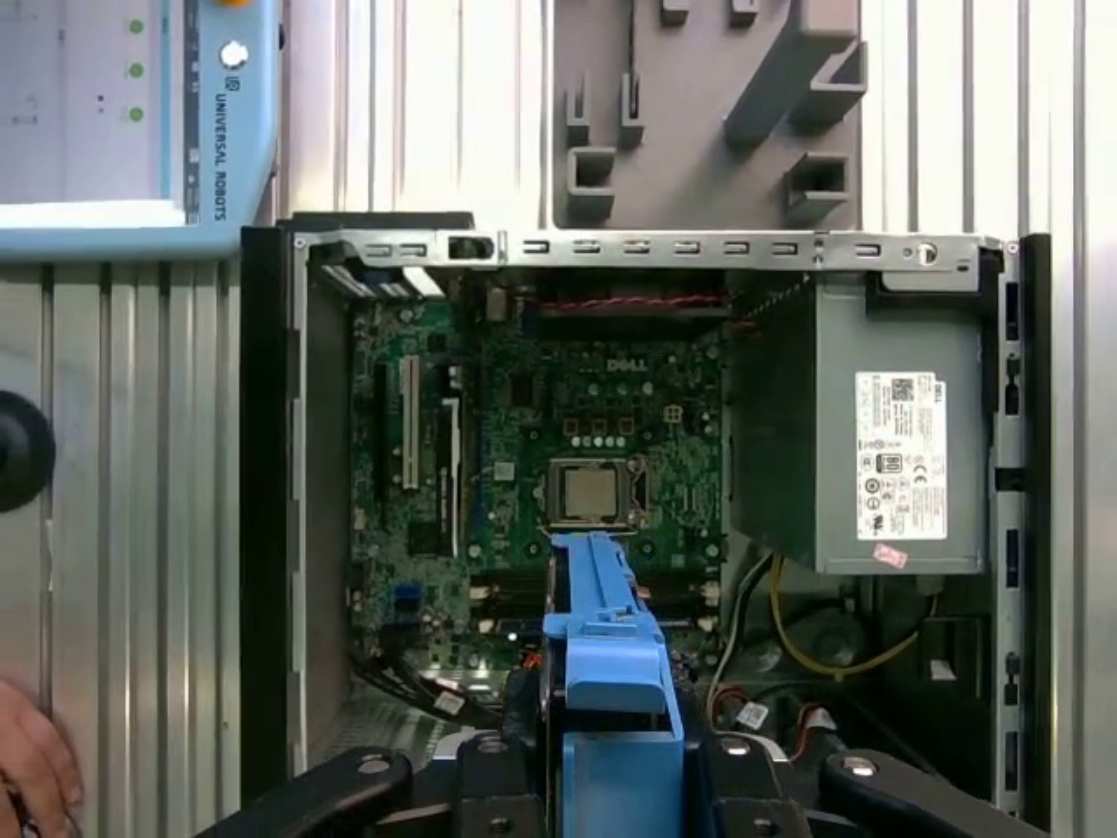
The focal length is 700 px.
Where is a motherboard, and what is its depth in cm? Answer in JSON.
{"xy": [507, 435], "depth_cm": 45.6}
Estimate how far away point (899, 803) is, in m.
0.099
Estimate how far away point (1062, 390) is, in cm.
47.9
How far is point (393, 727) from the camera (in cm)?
41.5
